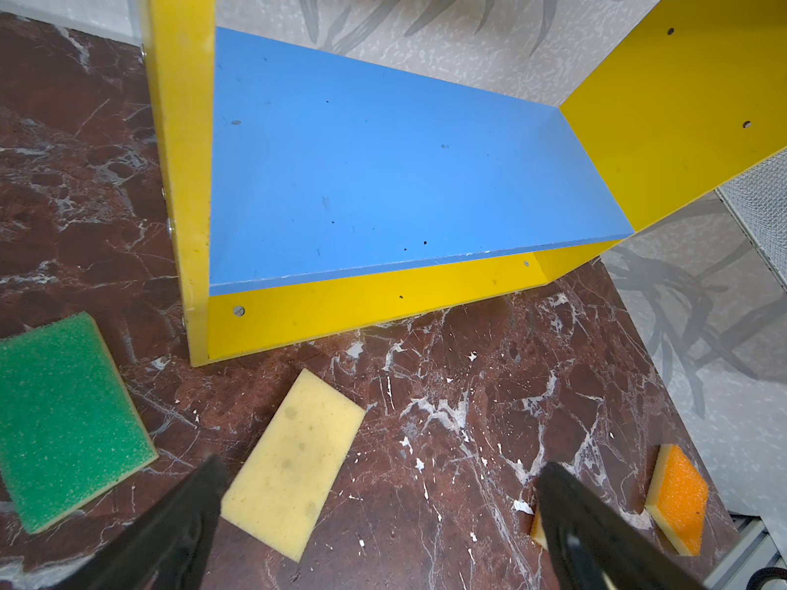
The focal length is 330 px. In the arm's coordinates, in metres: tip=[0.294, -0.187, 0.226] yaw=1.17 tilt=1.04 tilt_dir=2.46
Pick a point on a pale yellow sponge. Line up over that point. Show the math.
Pale yellow sponge: pixel (293, 462)
Where the gripper would land: (263, 492)
Gap right in the image ≈ 0.021 m
Gap up in the image ≈ 0.020 m
Image right, in the arm's axes = (cos(yaw), sin(yaw)) = (cos(1.17), sin(1.17)) = (0.390, 0.921)
Image up, in the arm's axes = (-sin(yaw), cos(yaw)) = (-0.921, 0.390)
Move = gap right · image right + gap up · image up = 0.021 · (0.390, 0.921) + 0.020 · (-0.921, 0.390) = (-0.010, 0.027) m
Target = tip + move = (0.294, -0.187) + (-0.010, 0.027) = (0.284, -0.160) m
Length of the move = √((-0.010)² + 0.027²) = 0.029 m
Lined up before the move (within 0.02 m)? 0.029 ≥ 0.02, so no
